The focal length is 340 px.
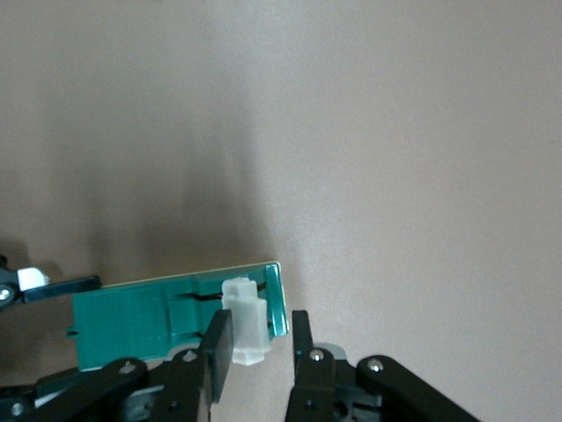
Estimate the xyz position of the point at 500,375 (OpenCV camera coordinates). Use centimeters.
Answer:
(15.6, 11.7, 24.1)

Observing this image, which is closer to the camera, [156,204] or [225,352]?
[225,352]

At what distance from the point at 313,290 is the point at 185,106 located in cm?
15.2

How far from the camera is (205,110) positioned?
231mm

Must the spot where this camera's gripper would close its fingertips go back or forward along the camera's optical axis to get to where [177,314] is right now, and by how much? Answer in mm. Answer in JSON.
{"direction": "forward", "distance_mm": 28}

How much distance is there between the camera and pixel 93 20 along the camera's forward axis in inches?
8.94

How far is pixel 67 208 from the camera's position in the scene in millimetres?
218

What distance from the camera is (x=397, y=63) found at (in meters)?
0.248

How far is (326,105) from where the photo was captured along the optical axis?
24.0cm

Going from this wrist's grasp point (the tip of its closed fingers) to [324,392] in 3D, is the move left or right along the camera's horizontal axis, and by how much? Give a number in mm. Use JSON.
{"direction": "right", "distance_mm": 22}

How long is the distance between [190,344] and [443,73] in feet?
0.834

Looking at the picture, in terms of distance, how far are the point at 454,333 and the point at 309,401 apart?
19.2cm

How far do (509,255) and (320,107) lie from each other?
17.6cm

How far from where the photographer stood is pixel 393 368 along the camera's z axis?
109 millimetres

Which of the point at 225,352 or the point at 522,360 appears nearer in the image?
the point at 225,352

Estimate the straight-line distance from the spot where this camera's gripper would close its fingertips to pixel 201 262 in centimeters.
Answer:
7.9

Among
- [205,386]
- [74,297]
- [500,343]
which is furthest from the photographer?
[500,343]

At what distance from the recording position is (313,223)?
0.234 meters

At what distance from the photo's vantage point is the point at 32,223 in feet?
0.707

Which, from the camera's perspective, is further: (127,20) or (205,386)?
(127,20)

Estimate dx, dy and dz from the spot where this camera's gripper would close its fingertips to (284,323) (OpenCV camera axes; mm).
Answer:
(12, 8, 41)

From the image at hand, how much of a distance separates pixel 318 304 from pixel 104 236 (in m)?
0.148

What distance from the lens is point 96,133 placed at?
0.223 meters

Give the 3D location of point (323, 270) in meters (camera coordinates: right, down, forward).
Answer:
(0.028, 0.040, 0.233)

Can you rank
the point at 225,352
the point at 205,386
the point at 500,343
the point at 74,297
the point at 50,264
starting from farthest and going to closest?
the point at 500,343 > the point at 50,264 > the point at 74,297 > the point at 225,352 > the point at 205,386

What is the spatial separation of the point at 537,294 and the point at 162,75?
311 millimetres

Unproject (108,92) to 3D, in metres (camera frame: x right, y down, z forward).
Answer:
(-0.117, -0.080, 0.225)
